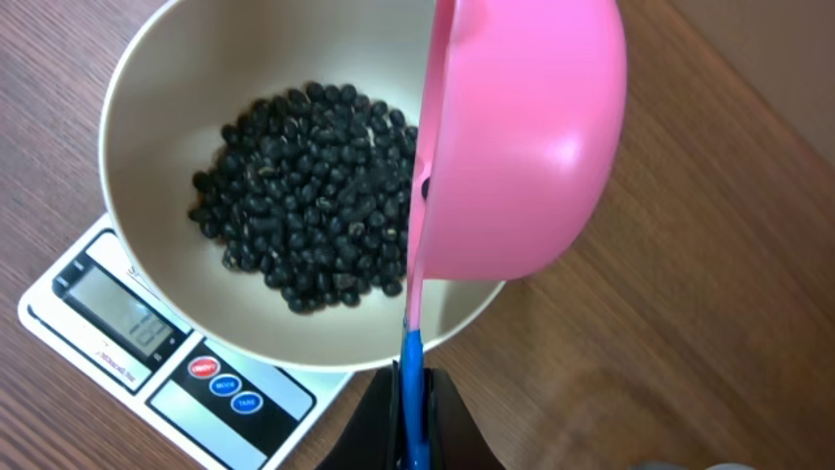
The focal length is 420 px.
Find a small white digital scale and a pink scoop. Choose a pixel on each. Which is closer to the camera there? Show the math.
Small white digital scale: pixel (232, 406), depth ≈ 21.8 cm
Pink scoop: pixel (526, 92), depth ≈ 8.2 cm
Depths: 8.2 < 21.8
Answer: pink scoop
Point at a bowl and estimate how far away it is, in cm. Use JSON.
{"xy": [218, 52], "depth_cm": 18.7}
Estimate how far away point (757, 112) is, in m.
0.365
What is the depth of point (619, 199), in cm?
31.7
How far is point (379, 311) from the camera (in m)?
0.211
